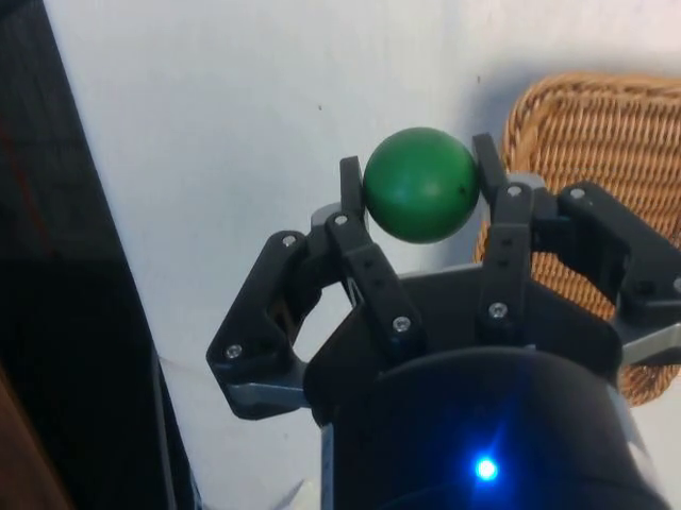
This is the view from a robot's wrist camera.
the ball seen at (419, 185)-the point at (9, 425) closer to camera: ball seen at (419, 185)
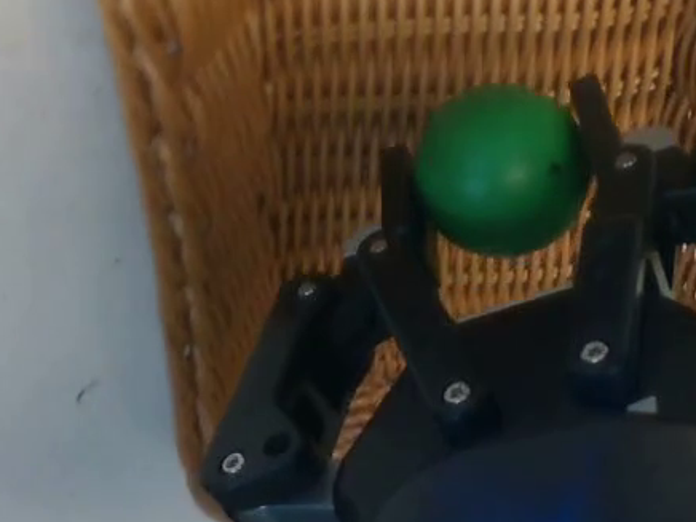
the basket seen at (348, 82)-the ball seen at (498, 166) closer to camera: ball
